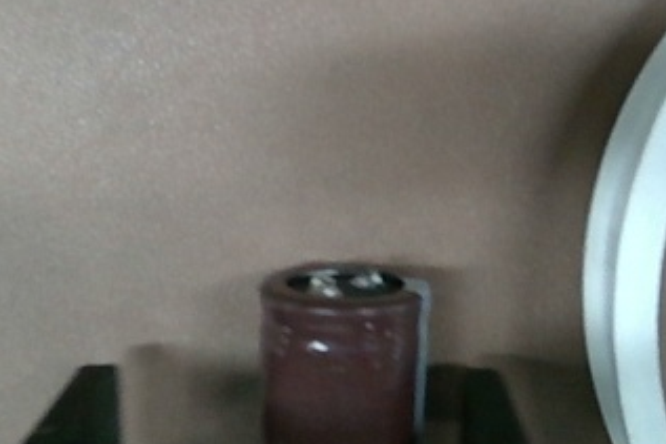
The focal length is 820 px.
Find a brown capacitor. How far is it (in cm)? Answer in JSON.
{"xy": [337, 419], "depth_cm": 12.8}
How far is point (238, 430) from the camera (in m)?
0.162
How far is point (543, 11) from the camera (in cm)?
15.3
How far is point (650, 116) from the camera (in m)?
0.132
